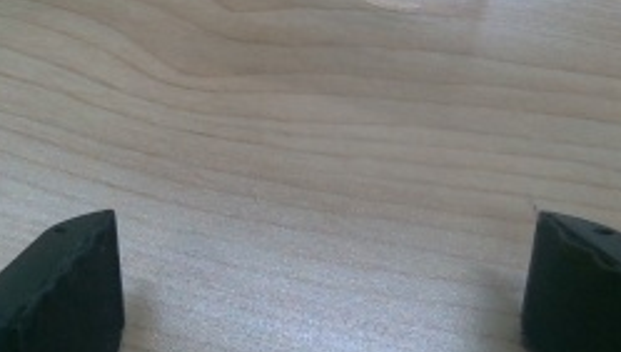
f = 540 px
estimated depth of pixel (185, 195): 11.6 centimeters
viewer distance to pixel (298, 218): 11.5 centimeters
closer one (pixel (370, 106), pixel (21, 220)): pixel (21, 220)
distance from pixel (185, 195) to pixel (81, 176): 2.4 centimeters
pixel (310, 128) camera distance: 12.7 centimeters
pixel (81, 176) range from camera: 11.7 centimeters
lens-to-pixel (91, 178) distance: 11.7 centimeters
